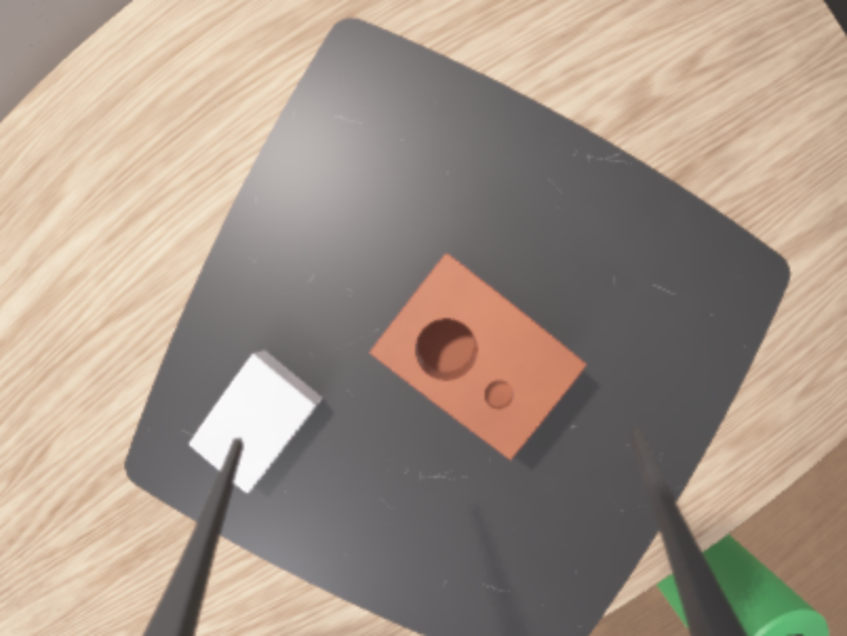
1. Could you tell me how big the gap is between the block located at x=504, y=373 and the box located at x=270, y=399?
4.6 cm
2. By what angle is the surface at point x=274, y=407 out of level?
0°
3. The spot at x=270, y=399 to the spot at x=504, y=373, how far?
13.0 cm
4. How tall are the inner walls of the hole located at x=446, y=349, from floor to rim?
3.3 cm
